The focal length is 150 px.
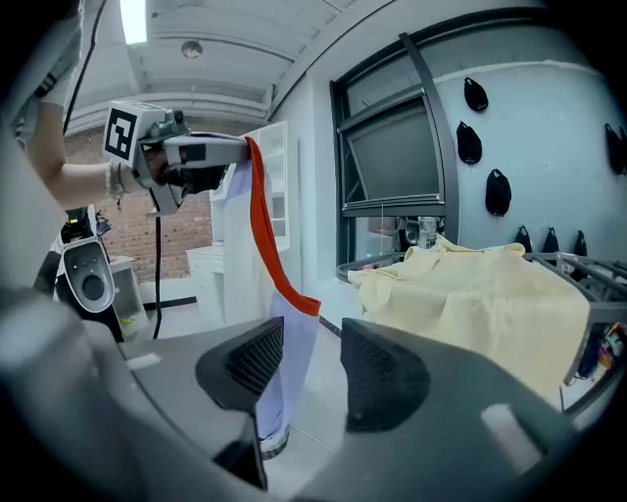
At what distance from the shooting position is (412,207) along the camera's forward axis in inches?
32.87

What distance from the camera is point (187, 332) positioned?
3.496ft

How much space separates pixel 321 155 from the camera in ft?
3.996

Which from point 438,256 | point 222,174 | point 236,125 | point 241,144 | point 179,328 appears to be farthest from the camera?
point 236,125

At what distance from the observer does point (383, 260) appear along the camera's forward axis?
1.833ft

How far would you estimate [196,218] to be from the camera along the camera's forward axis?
5.303 ft

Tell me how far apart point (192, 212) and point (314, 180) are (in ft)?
5.163

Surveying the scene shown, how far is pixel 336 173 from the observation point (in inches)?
51.86

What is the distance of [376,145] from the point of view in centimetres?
109.9

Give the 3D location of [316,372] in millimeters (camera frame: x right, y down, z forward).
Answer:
(57, 856, 807)

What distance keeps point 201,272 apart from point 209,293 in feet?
0.710

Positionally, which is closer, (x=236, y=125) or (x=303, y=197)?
(x=303, y=197)

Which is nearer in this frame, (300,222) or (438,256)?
(438,256)

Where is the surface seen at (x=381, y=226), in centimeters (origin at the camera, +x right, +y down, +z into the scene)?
(65.9, -15.1, 125.0)

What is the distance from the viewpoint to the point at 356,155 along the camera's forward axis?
1.302 m

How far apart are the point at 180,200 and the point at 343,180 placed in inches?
52.84

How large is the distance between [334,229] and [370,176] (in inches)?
23.90
